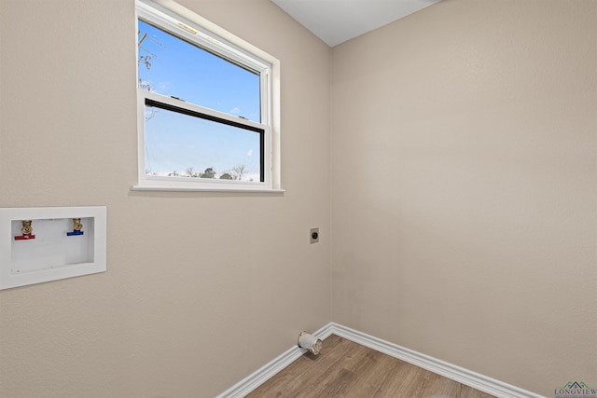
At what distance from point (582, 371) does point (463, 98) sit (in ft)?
5.38

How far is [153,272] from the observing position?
48.5 inches

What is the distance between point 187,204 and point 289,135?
0.91 metres

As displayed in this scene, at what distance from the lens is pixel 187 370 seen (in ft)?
4.46

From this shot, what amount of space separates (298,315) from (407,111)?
1.71 m

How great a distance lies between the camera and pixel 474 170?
1.67 m

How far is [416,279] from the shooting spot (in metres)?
1.91

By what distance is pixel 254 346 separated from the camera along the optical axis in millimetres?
1680

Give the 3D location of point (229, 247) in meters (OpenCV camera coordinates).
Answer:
(-0.40, 0.28, 1.54)

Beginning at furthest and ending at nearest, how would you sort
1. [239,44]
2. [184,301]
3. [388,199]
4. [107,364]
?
1. [388,199]
2. [239,44]
3. [184,301]
4. [107,364]

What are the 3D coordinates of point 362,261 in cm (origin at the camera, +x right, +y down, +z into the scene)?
(52, 51, 217)

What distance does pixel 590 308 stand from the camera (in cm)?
137

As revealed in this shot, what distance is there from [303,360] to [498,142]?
1937mm

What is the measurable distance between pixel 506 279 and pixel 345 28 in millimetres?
2059

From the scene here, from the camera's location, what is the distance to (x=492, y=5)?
1594mm

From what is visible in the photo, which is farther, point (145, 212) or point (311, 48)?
point (311, 48)

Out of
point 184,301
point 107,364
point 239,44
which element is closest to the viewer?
point 107,364

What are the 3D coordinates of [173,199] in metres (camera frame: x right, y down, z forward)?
(-0.61, 0.00, 1.30)

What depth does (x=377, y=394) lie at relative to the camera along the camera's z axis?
1596mm

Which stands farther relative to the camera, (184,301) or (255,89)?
(255,89)

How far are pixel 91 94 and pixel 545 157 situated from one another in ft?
7.29

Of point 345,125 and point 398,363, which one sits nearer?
point 398,363

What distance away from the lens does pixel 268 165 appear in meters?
1.88
